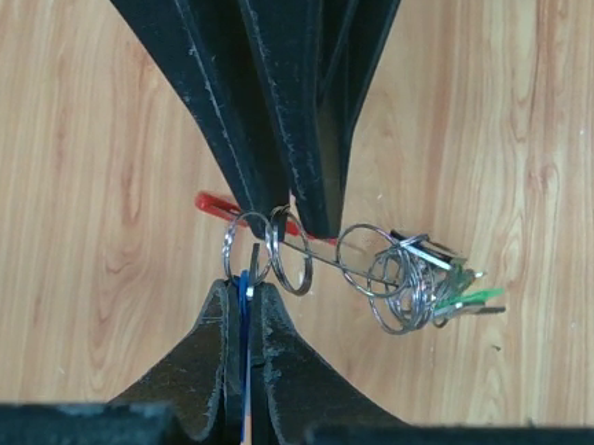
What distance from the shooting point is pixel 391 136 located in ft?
1.365

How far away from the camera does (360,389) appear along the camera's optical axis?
400mm

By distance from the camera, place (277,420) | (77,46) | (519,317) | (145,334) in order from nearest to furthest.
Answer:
(277,420) → (519,317) → (145,334) → (77,46)

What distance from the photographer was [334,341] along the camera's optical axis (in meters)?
0.410

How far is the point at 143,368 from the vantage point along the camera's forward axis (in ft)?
1.483

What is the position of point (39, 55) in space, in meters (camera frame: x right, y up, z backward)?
(-0.235, 0.152, -0.524)

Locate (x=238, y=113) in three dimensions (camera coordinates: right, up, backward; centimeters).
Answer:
(-1.3, 2.5, -13.5)

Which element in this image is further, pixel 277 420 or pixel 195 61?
pixel 195 61

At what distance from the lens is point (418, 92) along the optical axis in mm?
414

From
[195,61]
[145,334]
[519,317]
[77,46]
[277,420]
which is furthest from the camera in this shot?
[77,46]

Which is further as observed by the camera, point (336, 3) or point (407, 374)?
point (407, 374)

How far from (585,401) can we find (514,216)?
0.383 feet

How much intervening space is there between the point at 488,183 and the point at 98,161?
0.307 m

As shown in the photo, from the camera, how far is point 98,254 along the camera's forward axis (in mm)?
477

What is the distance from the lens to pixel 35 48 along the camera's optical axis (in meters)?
0.526

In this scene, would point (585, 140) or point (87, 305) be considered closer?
point (585, 140)

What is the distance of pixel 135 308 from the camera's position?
461 mm

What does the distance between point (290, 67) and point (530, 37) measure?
32.7 centimetres

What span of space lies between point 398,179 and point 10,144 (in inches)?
13.74

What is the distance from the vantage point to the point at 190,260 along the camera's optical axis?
45.1 centimetres

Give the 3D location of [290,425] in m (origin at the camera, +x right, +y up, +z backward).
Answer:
(-0.001, -0.024, -0.070)

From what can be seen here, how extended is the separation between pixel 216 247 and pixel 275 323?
334 millimetres

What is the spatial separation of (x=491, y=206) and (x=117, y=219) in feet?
0.932
